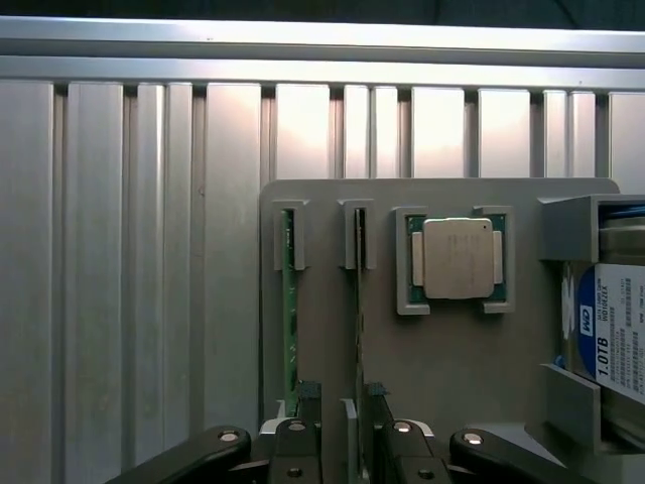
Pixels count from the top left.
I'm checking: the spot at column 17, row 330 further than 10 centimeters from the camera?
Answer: Yes
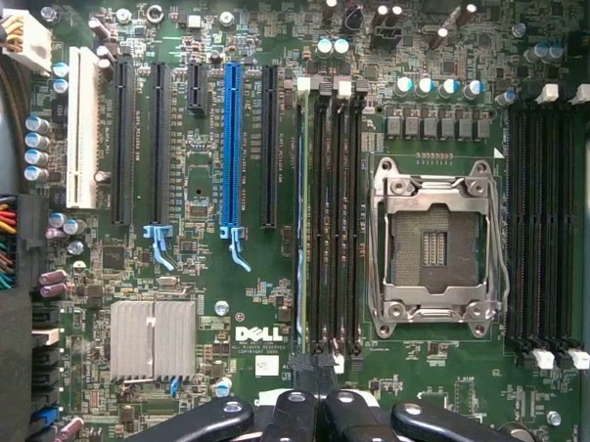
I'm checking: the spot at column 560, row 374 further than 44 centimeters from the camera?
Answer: No
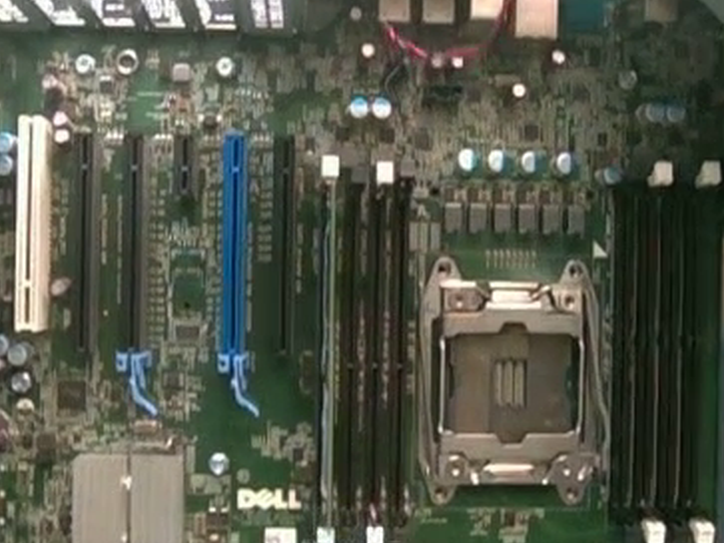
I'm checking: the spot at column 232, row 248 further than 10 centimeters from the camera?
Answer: Yes
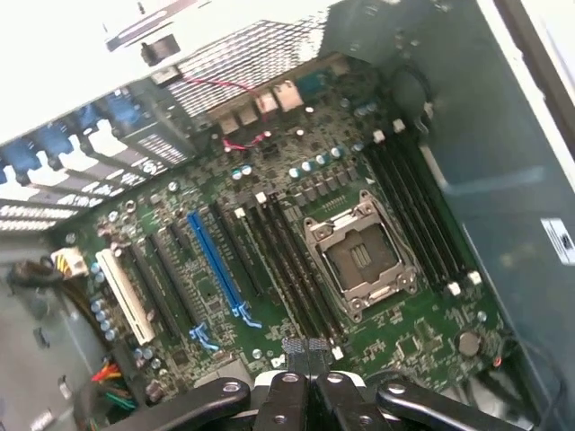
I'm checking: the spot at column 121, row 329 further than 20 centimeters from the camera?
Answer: Yes
